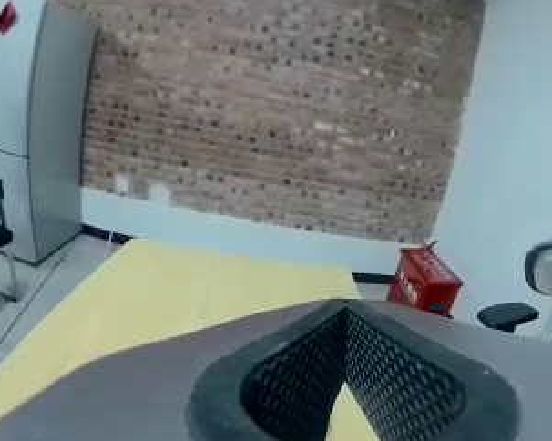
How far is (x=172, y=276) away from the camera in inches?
24.67

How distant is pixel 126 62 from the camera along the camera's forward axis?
1.539 m

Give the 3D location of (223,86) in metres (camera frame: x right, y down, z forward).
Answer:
(-0.350, -0.801, 1.570)

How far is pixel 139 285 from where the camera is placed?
1.885 feet

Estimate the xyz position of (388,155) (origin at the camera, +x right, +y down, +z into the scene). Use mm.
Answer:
(742, -418, 1671)

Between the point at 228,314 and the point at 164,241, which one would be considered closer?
the point at 228,314

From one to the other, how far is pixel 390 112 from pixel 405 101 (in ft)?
0.419

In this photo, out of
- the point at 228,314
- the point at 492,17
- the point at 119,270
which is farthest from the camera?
the point at 492,17

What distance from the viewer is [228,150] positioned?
5.637ft

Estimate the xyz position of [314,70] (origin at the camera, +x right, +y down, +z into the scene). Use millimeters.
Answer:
(207, -912, 1497)

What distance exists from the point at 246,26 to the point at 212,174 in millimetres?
951

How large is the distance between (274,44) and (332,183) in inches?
37.77

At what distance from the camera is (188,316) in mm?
520

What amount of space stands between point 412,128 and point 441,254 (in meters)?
0.916

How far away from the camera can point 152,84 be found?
1.587m

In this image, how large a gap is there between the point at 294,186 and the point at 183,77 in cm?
99.0

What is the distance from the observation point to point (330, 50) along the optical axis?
4.726ft

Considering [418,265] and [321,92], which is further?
[321,92]

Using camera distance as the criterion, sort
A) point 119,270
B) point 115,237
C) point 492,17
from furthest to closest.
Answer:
point 115,237 → point 492,17 → point 119,270

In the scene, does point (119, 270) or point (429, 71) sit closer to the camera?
point (119, 270)

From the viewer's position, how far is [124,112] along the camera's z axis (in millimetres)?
1661

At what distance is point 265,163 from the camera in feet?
5.700

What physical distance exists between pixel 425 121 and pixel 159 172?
71.52 inches
